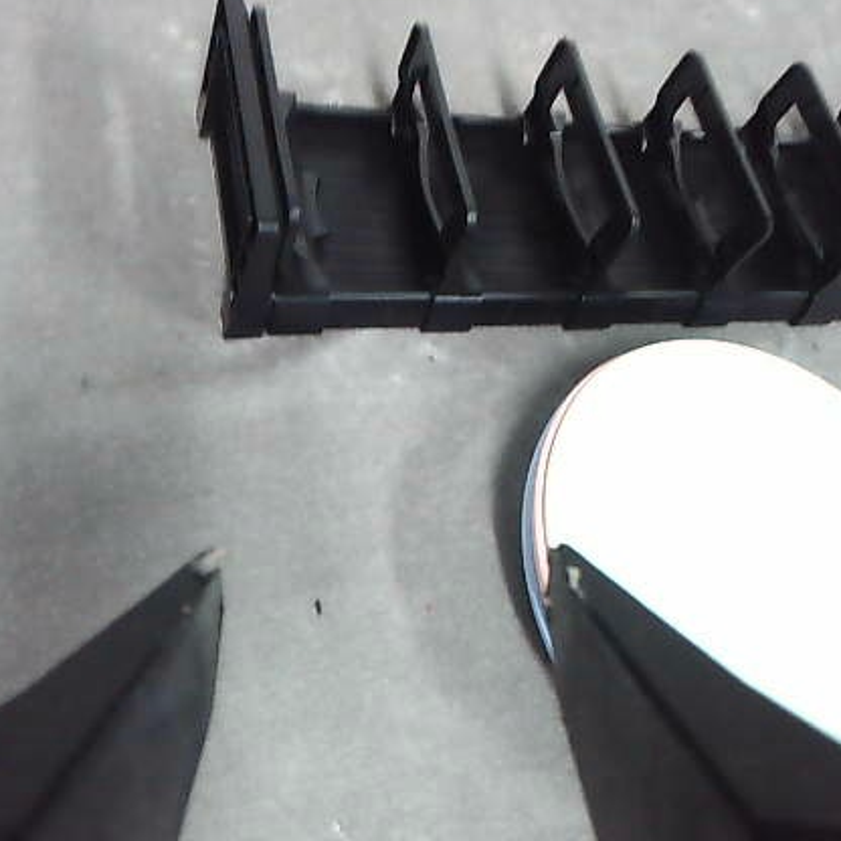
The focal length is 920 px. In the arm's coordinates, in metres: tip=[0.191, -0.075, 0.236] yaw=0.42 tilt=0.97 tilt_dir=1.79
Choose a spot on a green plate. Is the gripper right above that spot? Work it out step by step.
Green plate: pixel (777, 561)
Going straight down, the gripper lands at: (204, 805)
Offset right in the picture ≈ 0.234 m
Offset up in the picture ≈ 0.102 m
Picture right, in the arm's axes = (cos(yaw), sin(yaw)) = (cos(0.42), sin(0.42)) = (0.913, 0.408)
Picture up, in the arm's axes = (-sin(yaw), cos(yaw)) = (-0.408, 0.913)
Move = offset right * picture right + offset up * picture up = 0.234 * (0.913, 0.408) + 0.102 * (-0.408, 0.913) = (0.172, 0.189) m
Goal = tip + move = (0.191, -0.075) + (0.172, 0.189) = (0.363, 0.114) m
Distance to move = sqrt(0.172^2 + 0.189^2) = 0.256 m
Lined up (within 0.02 m)? 0.256 >= 0.02, so no
